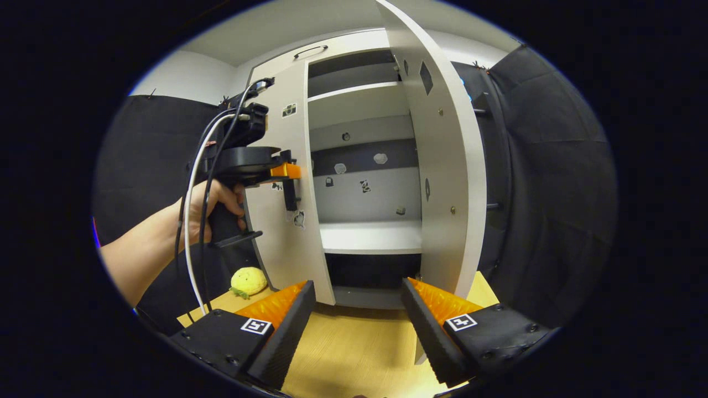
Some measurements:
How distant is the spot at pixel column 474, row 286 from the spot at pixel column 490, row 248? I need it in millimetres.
distance from the spot at pixel column 490, row 248 to the spot at pixel column 474, row 286 is roughly 327 mm
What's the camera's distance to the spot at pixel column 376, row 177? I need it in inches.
The spot at pixel column 376, row 177 is at a depth of 24.0 in.
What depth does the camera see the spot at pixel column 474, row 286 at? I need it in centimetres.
The distance between the lens and the spot at pixel column 474, row 286 is 51.6 cm.
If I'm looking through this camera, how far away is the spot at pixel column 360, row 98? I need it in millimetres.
In this image, the depth of the spot at pixel column 360, row 98 is roughly 411 mm.
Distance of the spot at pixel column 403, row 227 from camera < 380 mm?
no
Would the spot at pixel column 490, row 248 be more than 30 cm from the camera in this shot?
yes
